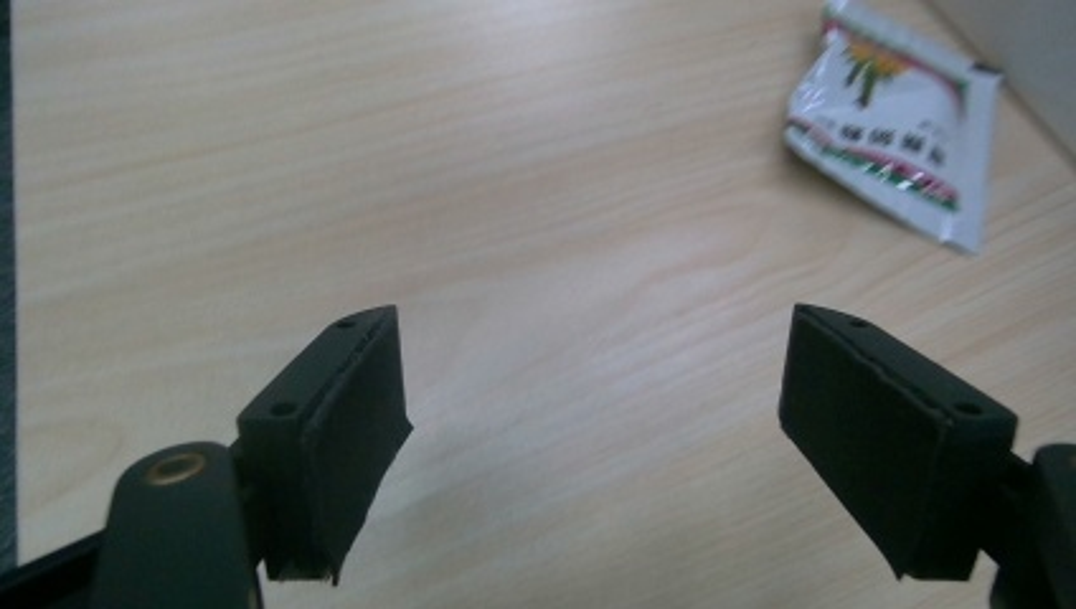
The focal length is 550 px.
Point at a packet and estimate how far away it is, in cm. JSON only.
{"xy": [894, 138], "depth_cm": 17.8}
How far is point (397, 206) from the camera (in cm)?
16.3
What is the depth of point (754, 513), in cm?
13.7
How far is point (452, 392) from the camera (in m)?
0.143
